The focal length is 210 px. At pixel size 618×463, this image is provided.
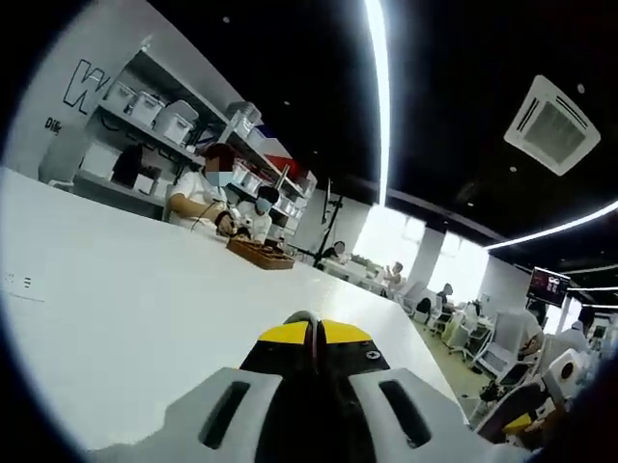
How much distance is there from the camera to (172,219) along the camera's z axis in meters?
1.04

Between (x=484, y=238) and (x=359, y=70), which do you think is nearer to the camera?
(x=359, y=70)

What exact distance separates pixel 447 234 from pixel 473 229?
0.84 meters

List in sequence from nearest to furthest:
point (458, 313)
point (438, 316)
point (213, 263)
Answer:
point (213, 263) < point (458, 313) < point (438, 316)

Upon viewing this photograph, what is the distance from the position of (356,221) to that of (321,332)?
5.57 m

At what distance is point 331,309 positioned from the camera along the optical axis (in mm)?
686

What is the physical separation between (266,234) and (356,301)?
1426 millimetres

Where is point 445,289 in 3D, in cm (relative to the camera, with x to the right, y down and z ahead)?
(304.9, 134.0, 381.4)

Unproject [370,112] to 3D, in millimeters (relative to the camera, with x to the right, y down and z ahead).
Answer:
(801, -1645, 2401)

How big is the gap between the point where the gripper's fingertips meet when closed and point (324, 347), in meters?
0.04

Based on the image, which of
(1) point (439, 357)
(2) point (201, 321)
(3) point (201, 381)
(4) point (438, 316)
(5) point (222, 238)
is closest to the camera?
(3) point (201, 381)

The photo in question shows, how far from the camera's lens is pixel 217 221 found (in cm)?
105.6

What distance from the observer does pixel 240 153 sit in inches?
117.75

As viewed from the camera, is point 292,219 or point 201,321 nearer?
point 201,321

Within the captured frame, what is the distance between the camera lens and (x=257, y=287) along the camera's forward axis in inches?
23.33

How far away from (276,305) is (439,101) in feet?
8.53

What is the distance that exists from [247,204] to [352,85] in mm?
1912

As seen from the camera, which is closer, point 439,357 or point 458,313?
point 439,357

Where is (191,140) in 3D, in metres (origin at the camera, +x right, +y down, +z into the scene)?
(-1.629, -1.229, 2.210)

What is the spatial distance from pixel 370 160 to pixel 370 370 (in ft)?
13.45

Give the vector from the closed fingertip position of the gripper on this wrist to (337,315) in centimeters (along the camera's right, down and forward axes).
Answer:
(8.6, 22.9, 50.8)

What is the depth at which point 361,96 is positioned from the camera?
2.16m

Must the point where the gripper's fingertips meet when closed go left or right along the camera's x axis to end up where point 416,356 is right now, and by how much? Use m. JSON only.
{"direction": "right", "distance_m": 0.302}

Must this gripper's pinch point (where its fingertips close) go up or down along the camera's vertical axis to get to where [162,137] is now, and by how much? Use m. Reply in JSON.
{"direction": "up", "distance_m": 0.905}

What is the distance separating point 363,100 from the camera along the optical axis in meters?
2.22

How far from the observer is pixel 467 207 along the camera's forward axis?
372.4 centimetres

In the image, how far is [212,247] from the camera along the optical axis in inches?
32.53
